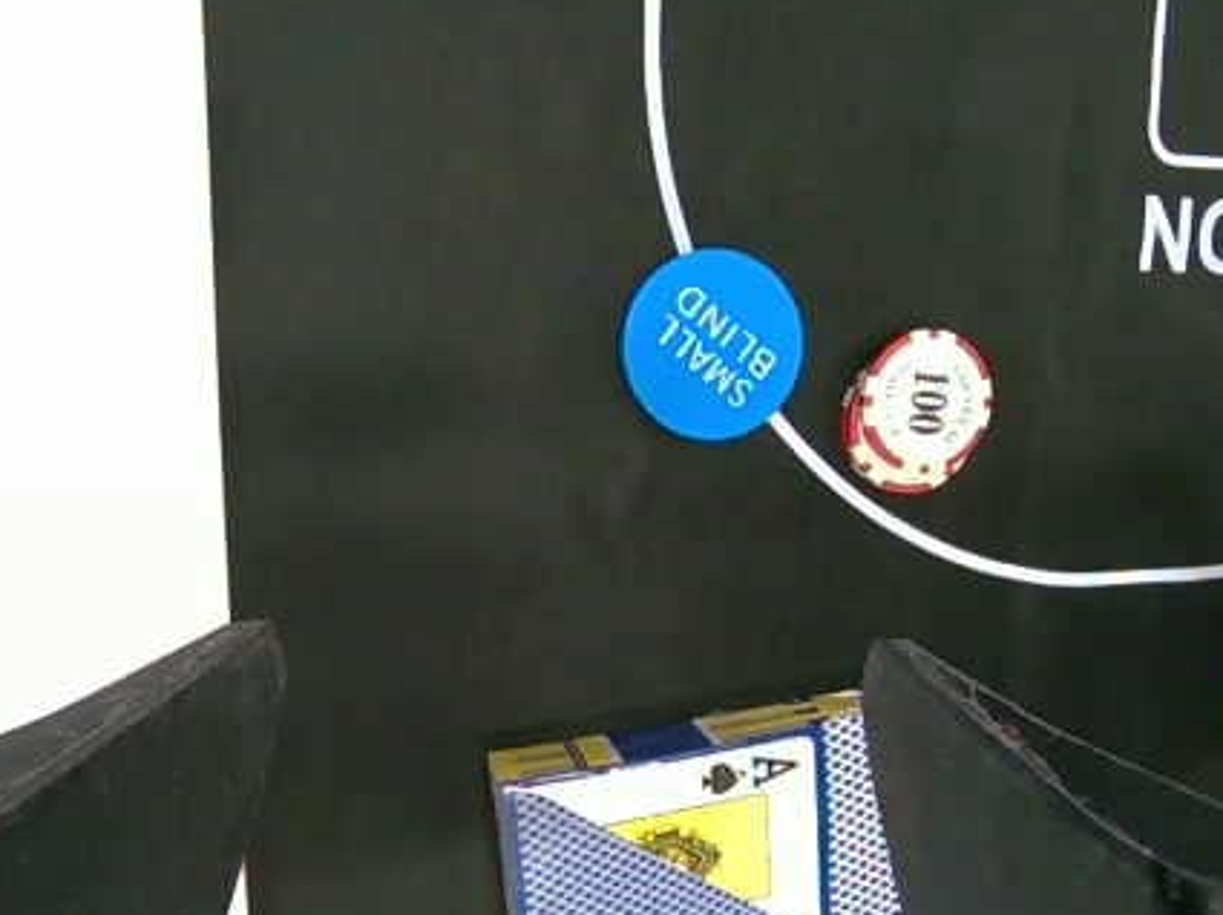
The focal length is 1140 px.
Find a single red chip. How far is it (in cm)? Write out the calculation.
Location: (919, 412)
Opposite edges: (856, 474), (976, 354)
Span in the image = √((976 − 856)² + (474 − 354)²) = 170 px
Real span ≈ 4.7 cm
Depth = focal length × real span ÷ span in the image = 1140 × 4.7 ÷ 170 = 31.5 cm
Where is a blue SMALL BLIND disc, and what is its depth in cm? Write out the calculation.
Location: (712, 343)
Opposite edges: (646, 410), (779, 278)
Span in the image = √((779 − 646)² + (410 − 278)²) = 187 px
Real span ≈ 5.0 cm
Depth = focal length × real span ÷ span in the image = 1140 × 5.0 ÷ 187 = 30.5 cm
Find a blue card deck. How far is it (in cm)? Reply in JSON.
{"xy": [683, 847], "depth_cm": 30.5}
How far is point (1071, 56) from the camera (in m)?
0.317
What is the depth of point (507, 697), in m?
0.307
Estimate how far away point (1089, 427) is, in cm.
34.0
